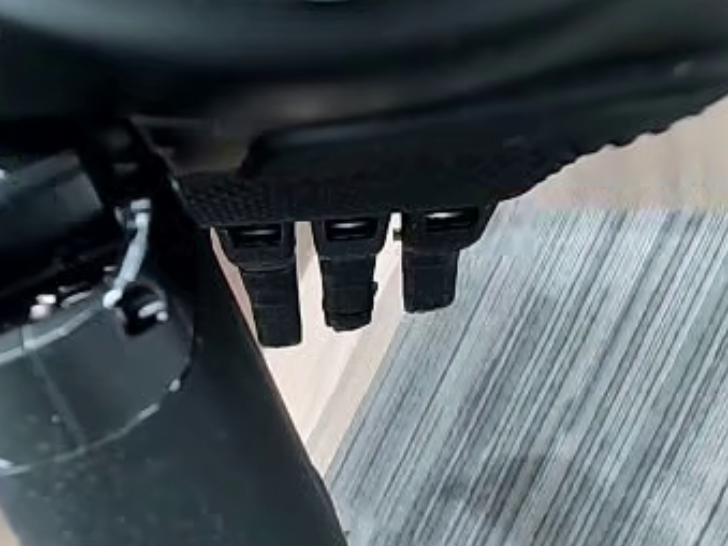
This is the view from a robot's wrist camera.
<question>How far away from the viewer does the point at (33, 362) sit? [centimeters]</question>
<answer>It's about 5.7 cm away.</answer>
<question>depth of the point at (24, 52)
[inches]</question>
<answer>Somewhere near 2.0 in.</answer>
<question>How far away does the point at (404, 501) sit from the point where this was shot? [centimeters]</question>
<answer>67.8 cm or so.</answer>
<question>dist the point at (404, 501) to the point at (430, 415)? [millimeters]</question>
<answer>About 97 mm, straight-line.</answer>
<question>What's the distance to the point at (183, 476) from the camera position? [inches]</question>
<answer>I'd say 2.6 in.</answer>
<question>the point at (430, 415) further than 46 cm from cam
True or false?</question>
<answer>True.</answer>
